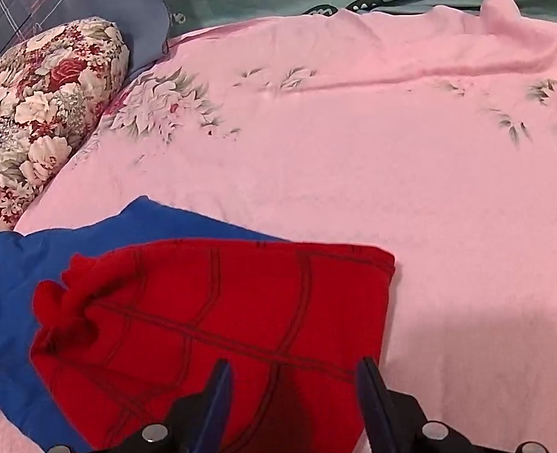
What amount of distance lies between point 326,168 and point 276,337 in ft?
0.476

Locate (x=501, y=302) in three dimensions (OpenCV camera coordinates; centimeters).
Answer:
(11.7, 3.6, 15.1)

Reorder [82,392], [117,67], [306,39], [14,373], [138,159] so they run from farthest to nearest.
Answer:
[117,67] → [306,39] → [138,159] → [14,373] → [82,392]

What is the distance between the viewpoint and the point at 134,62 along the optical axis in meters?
0.553

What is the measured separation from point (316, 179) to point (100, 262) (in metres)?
0.163

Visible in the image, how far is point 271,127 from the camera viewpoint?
1.044ft

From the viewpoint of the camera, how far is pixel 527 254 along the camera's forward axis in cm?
16.4

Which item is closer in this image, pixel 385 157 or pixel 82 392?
pixel 82 392

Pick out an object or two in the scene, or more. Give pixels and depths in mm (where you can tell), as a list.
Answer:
- folded blue garment [0, 301]
- pink bedspread [469, 228]: 189 mm
- floral bolster pillow [0, 138]

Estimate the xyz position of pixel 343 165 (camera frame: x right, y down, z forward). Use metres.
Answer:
(0.048, -0.047, 0.257)

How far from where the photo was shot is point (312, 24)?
46.3 centimetres

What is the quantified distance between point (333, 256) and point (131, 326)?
12.3 centimetres

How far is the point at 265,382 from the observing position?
142 millimetres

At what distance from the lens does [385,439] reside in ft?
0.231

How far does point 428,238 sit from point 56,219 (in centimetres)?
39.0

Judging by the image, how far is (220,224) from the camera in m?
0.232

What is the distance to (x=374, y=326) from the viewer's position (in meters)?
0.152

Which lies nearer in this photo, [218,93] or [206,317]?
[206,317]
